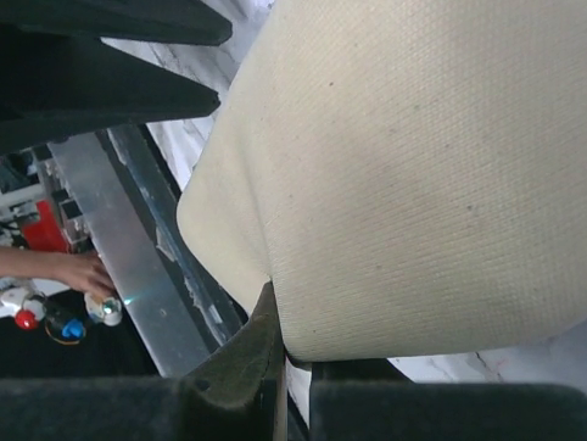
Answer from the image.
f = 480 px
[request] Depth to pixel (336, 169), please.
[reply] 3 inches.
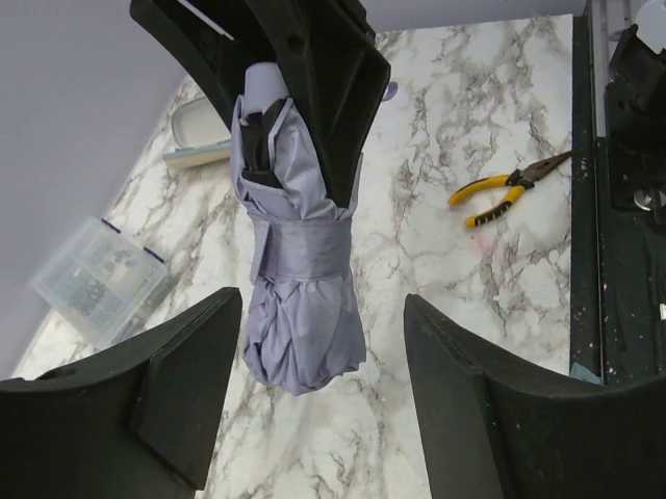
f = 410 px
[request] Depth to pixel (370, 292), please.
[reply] 19 inches.
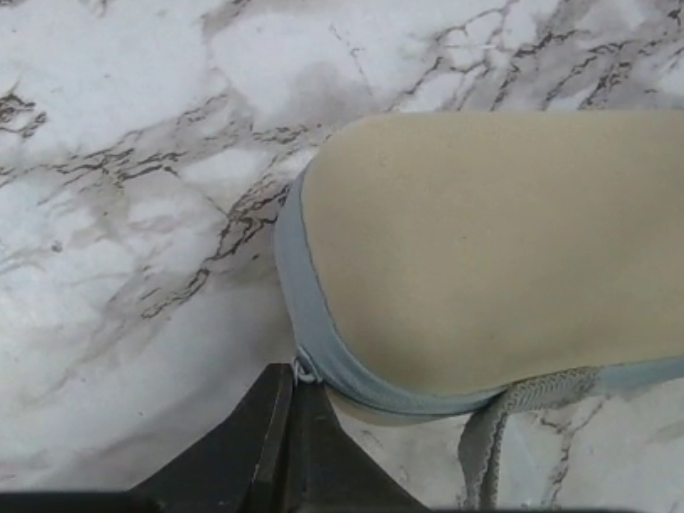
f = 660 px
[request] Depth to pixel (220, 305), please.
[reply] 7 inches.
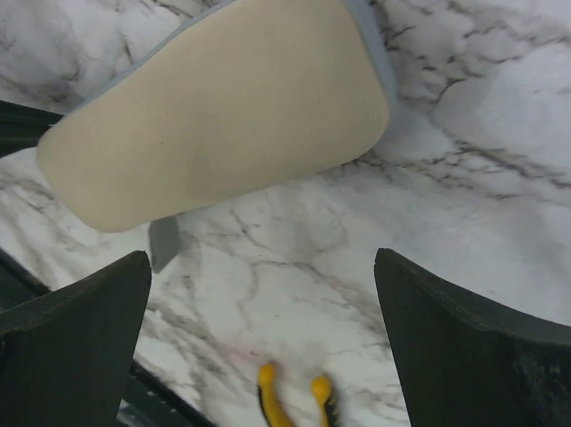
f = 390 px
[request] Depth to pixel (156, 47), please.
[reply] 8 inches.
